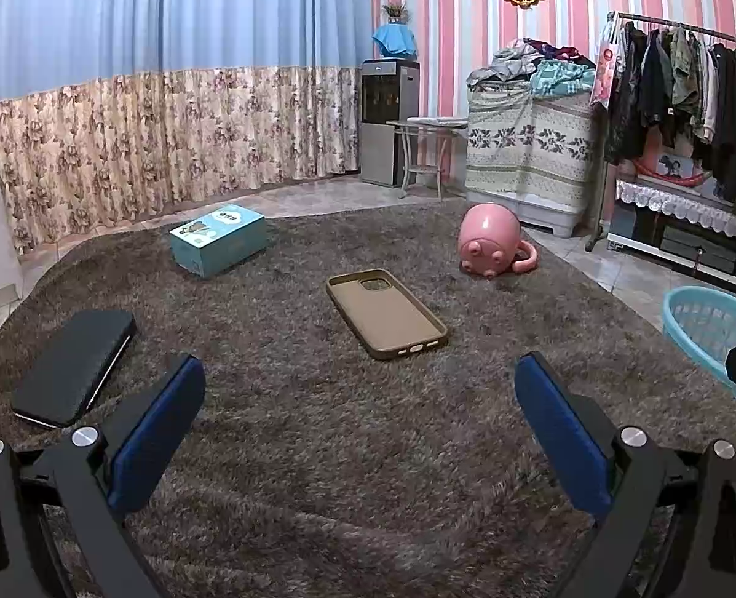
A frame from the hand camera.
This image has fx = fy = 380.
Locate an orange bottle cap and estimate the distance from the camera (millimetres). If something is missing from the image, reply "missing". missing
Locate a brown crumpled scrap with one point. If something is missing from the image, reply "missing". missing
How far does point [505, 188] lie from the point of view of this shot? Depth: 2103 mm.
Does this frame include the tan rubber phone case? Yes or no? yes
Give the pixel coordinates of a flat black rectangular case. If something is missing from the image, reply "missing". [73, 365]
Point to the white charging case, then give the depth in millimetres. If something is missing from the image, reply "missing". missing
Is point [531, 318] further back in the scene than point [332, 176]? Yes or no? no
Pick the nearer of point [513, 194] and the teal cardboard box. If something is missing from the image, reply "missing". The teal cardboard box.
